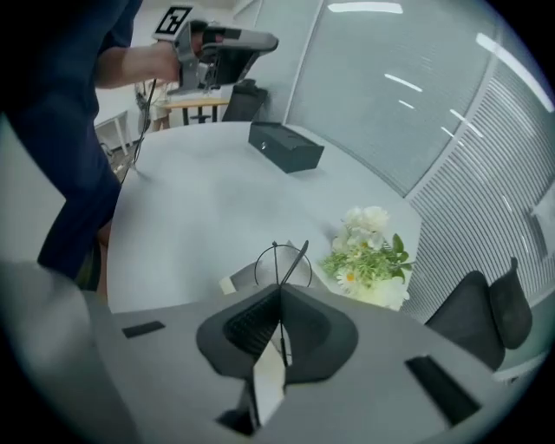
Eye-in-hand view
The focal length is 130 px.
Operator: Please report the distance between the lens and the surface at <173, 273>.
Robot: Its depth is about 0.149 metres.
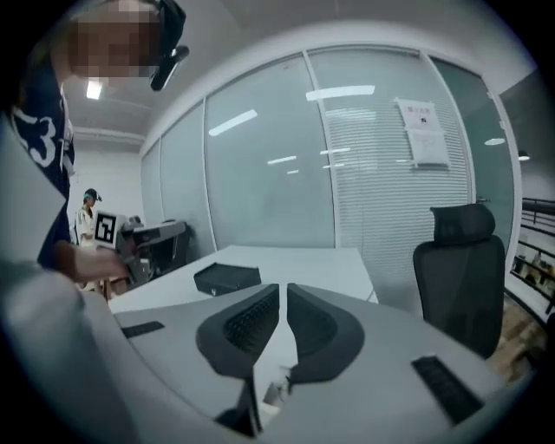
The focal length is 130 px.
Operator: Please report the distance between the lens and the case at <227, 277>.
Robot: Its depth is about 0.462 metres.
